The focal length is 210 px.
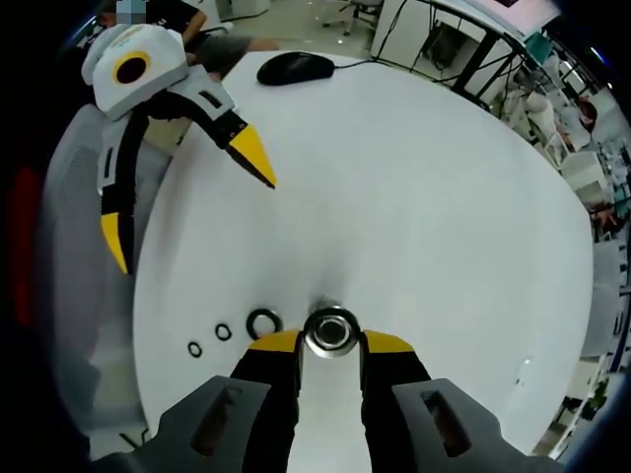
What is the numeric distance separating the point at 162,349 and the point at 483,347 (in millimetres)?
398

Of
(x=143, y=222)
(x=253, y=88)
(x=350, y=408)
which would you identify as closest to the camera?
(x=350, y=408)

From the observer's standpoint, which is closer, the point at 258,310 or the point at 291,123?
the point at 258,310

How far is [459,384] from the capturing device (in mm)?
174

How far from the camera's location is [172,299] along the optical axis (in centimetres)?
18.0

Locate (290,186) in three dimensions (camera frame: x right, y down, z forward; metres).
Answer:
(-0.033, -0.056, 0.206)

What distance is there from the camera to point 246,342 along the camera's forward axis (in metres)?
0.178

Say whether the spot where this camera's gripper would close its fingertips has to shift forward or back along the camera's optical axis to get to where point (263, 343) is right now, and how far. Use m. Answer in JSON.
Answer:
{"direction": "back", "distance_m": 0.040}

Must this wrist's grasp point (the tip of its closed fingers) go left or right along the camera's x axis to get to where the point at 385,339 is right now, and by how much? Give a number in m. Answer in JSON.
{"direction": "right", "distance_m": 0.027}

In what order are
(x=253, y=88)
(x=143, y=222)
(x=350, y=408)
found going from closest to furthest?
(x=350, y=408) → (x=143, y=222) → (x=253, y=88)

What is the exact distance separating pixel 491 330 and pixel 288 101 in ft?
1.320

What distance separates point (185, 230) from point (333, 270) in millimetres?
165

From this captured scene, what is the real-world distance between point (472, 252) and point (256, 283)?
9.56 inches

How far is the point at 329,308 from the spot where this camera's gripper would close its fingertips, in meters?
0.019

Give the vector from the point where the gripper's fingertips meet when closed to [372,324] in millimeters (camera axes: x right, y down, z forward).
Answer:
(44, 18, 60)

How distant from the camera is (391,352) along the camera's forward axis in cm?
7.9

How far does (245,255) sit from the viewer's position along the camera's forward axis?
0.192 m

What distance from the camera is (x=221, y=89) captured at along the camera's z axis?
0.121 m

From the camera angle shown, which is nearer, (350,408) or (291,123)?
(350,408)

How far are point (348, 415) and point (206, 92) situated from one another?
1.088ft

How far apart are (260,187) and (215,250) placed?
8.0 cm

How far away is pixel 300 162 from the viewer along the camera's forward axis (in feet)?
0.692

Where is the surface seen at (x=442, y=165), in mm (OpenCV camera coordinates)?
(150, -96, 220)

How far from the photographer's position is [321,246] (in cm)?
19.7

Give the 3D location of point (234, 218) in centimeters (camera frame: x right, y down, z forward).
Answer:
(-8.9, -2.4, 19.8)

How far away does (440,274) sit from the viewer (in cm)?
19.7

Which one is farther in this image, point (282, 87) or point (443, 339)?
point (282, 87)
